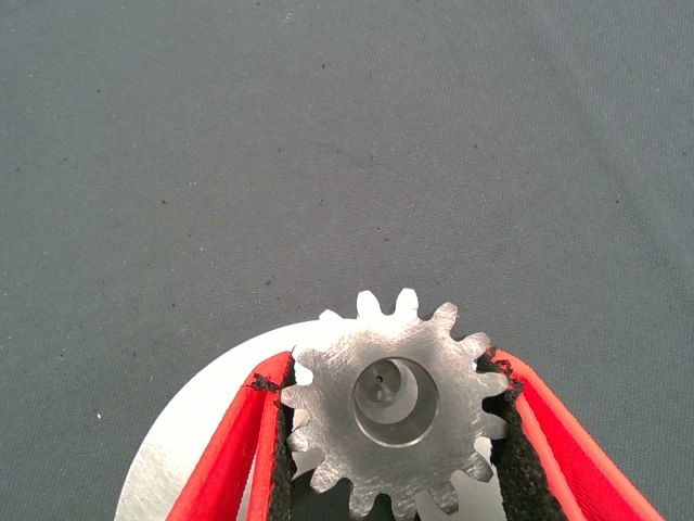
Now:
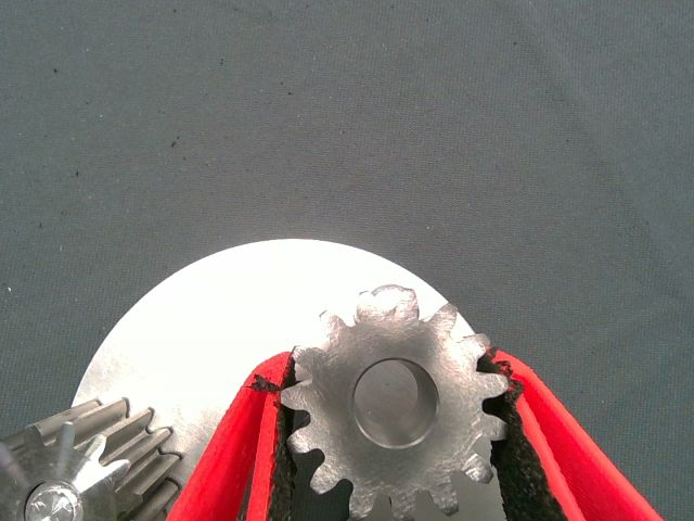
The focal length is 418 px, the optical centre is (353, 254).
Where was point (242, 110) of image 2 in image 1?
[337, 252]
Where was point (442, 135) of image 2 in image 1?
[537, 290]
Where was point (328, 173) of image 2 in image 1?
hidden
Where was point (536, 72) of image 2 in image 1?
[635, 230]
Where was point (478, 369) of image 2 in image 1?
on the gripper
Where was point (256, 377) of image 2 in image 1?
on the gripper
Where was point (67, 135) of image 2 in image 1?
[168, 265]
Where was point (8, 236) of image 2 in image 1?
[103, 361]
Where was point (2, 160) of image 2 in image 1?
[106, 285]
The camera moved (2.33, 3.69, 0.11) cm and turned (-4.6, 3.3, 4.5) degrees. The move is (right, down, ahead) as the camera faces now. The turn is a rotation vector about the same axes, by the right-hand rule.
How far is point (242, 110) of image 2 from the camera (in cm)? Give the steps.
Same point in image 1: (337, 252)
Lens distortion: small
Without the rotation = (337, 252) rotated by (4.6, -3.3, -4.5) degrees = (311, 221)
Shift in y = 221 − 110 = 111 px
Pixels from centre = 221 − 254 = -33 px
Depth = (focal length × move down − pixels from centre × move ahead) / shift = (418 × 3.69 − (-33) × 0.11) / 111 = (1542.42 − (-3.63)) / 111 = 1546.05 / 111 = 13.9 cm
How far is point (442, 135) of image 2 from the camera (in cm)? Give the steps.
Same point in image 1: (537, 290)
Lens distortion: small
Without the rotation = (537, 290) rotated by (4.6, -3.3, -4.5) degrees = (509, 243)
Shift in y = 243 − 135 = 108 px
Pixels from centre = 243 − 254 = -11 px
Depth = (focal length × move down − pixels from centre × move ahead) / shift = (418 × 3.69 − (-11) × 0.11) / 108 = (1542.42 − (-1.21)) / 108 = 1543.63 / 108 = 14.3 cm
